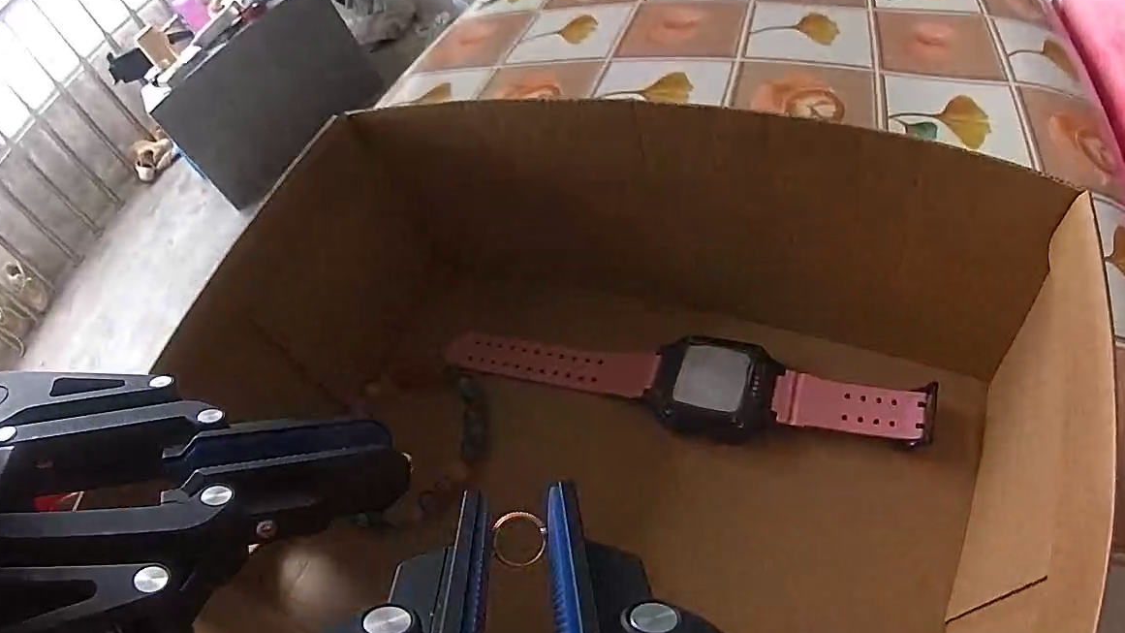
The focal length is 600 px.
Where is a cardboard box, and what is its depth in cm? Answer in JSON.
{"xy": [625, 227], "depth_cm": 24.5}
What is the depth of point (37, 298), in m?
1.88
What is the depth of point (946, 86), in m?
0.28
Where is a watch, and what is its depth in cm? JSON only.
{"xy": [716, 389], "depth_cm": 22.8}
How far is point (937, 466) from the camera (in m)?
0.19
